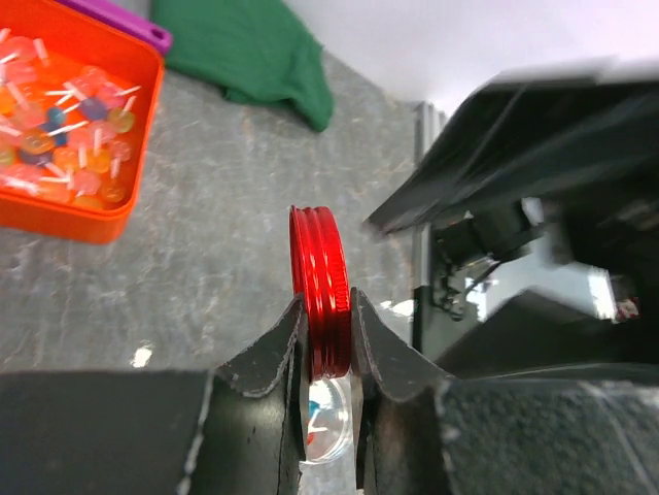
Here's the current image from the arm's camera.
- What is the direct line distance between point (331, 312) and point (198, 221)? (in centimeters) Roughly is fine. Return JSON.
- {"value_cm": 32}
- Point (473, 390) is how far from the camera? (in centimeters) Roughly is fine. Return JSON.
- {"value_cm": 3}
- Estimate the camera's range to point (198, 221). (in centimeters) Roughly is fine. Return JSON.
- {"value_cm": 40}
